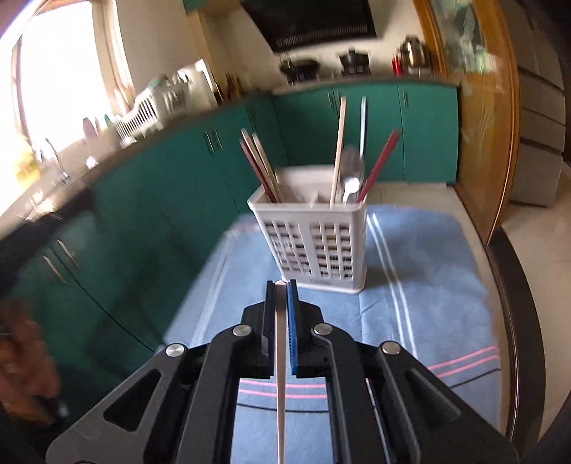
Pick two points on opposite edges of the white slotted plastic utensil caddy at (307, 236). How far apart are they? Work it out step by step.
Physical span ≈ 18.2 cm
Opposite edges: (307, 166), (307, 287)
Span in the image = 287 − 166 = 121 px
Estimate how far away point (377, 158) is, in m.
1.338
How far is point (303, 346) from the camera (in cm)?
7.3
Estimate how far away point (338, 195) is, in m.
0.283
